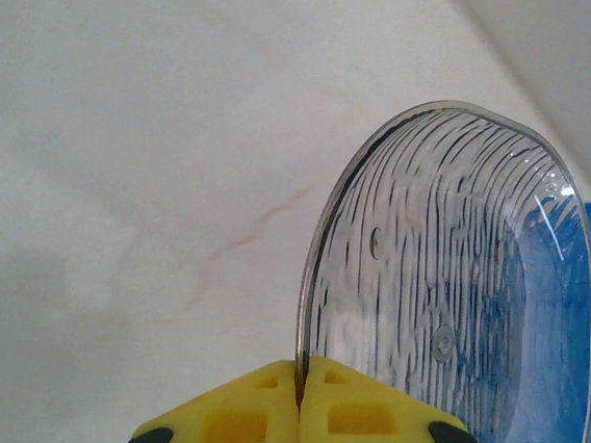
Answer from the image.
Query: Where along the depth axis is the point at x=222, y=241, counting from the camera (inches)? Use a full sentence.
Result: Along the camera's viewing axis, the point at x=222, y=241 is 7.6 inches out.
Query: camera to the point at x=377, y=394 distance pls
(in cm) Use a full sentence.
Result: The point at x=377, y=394 sits 7.3 centimetres from the camera.
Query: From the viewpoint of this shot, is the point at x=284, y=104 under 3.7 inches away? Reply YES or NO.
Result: NO
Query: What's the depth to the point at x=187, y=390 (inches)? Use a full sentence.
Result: Measured from the camera, the point at x=187, y=390 is 6.9 inches away.
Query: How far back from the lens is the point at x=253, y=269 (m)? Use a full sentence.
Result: The distance between the lens and the point at x=253, y=269 is 0.200 metres.
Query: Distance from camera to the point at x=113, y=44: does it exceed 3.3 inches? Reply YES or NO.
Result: YES
